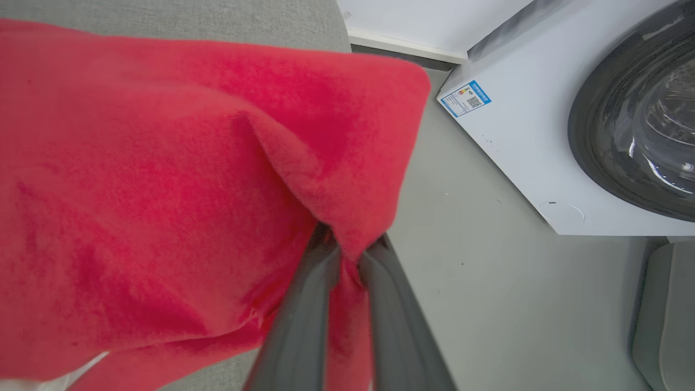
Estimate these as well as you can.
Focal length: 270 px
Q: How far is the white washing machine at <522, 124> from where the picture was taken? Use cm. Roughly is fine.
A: Its depth is about 61 cm.
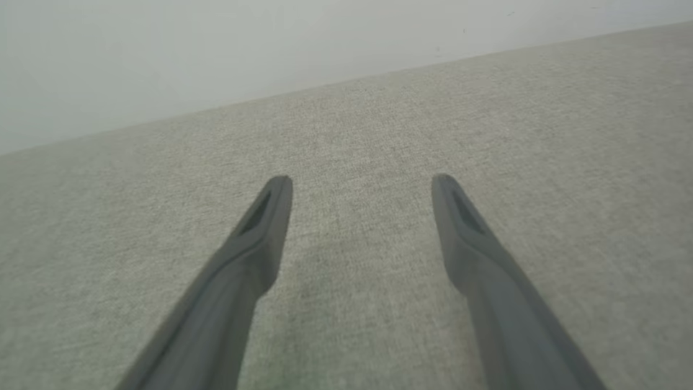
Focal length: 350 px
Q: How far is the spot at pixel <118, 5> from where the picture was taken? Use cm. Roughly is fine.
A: Its depth is about 39 cm.
